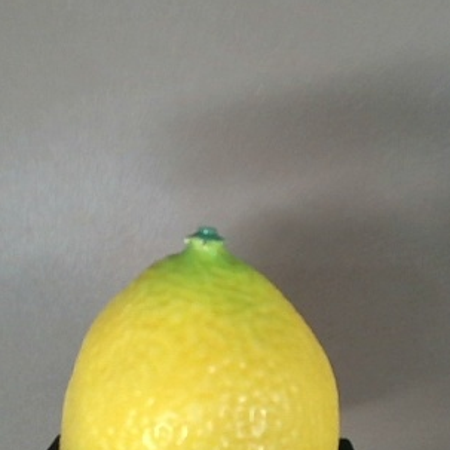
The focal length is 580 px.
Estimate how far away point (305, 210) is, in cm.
21.9
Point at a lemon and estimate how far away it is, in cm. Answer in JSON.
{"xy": [199, 432], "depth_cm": 10.9}
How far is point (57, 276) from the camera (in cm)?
22.2
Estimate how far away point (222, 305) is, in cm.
12.0
